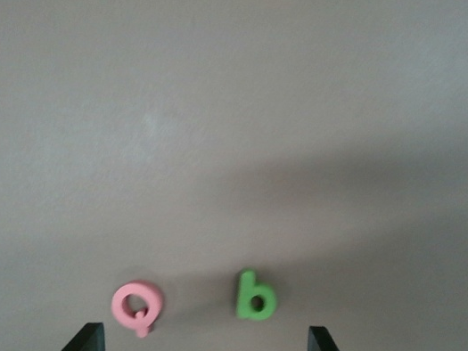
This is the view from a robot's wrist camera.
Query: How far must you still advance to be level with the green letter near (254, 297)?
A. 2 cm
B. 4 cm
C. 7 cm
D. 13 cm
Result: C
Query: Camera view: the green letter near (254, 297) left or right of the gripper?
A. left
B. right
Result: B
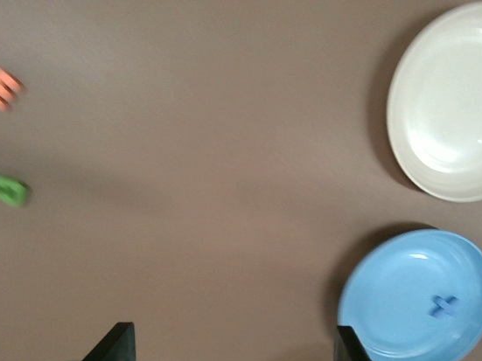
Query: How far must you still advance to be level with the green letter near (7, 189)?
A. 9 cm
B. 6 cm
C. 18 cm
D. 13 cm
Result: C
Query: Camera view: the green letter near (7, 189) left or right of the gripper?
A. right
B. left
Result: B
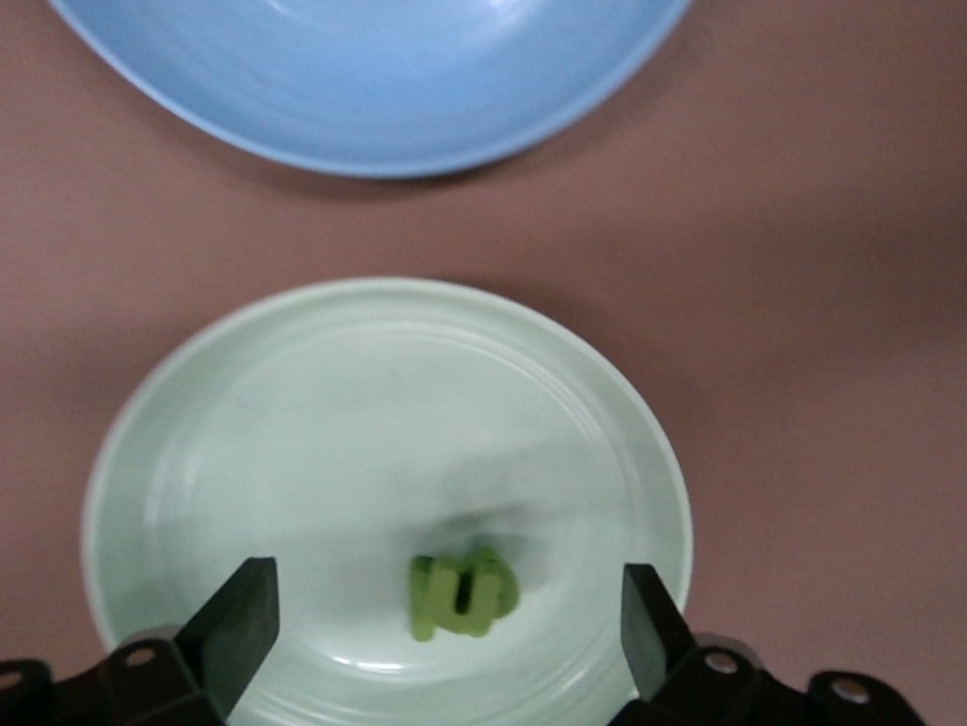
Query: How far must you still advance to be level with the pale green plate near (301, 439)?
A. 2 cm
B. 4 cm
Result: B
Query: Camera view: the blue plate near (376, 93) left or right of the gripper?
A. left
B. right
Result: A
